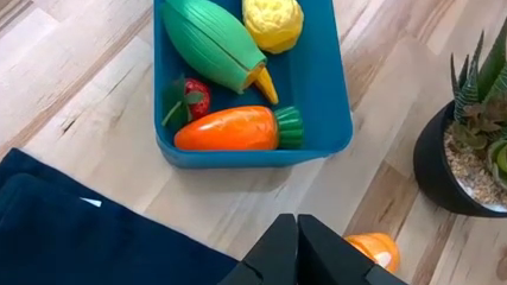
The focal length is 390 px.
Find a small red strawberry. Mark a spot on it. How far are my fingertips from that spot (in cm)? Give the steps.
Where the fingertips would meet: at (302, 234), depth ~ 11.0 cm
Small red strawberry: at (187, 93), depth ~ 26.1 cm
Forward = object depth - fingertip depth = 26.1 - 11.0 = 15.1 cm
Right of the fingertips ~ -6.4 cm
Down from the fingertips ~ -6.9 cm
Total distance = sqrt(forward**2 + right**2 + down**2) = sqrt(15.1**2 + (-6.4)**2 + (-6.9)**2) = 17.8 cm
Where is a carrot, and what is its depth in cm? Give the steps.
Location: (247, 127)
Opposite edges: (182, 128), (302, 128)
Apparent span = 302 - 182 = 120 px
Physical span ~ 8.4 cm
Distance from the camera = focal length * physical span / apparent span = 390 * 8.4 / 120 = 27.3 cm
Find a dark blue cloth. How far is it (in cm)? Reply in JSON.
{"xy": [44, 252], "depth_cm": 23.2}
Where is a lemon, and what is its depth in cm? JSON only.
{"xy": [273, 16], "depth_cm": 28.2}
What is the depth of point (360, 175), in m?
0.33
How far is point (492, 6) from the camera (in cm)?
43.5
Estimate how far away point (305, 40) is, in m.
0.30
